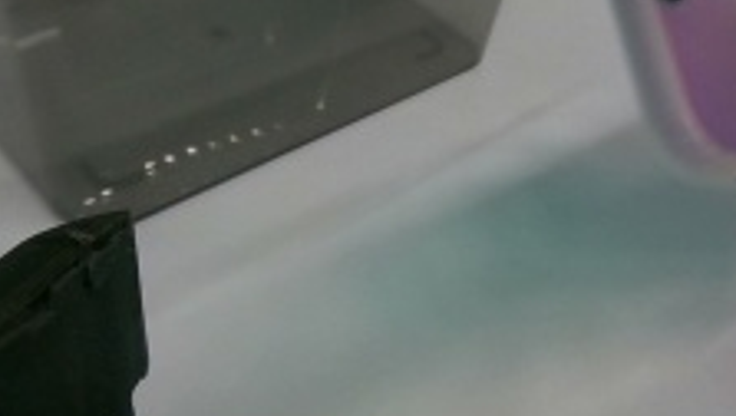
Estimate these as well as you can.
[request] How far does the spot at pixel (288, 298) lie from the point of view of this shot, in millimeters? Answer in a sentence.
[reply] The depth of the spot at pixel (288, 298) is 247 millimeters.
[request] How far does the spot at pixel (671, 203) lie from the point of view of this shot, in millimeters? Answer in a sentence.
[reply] The depth of the spot at pixel (671, 203) is 316 millimeters.
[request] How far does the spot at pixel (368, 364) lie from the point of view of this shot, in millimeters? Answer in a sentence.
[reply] The depth of the spot at pixel (368, 364) is 234 millimeters.
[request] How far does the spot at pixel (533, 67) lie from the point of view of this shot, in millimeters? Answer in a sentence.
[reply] The depth of the spot at pixel (533, 67) is 374 millimeters.
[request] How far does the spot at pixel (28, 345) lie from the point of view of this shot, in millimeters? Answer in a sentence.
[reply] The depth of the spot at pixel (28, 345) is 70 millimeters.
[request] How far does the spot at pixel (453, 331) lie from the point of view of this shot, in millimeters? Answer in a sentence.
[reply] The depth of the spot at pixel (453, 331) is 248 millimeters.
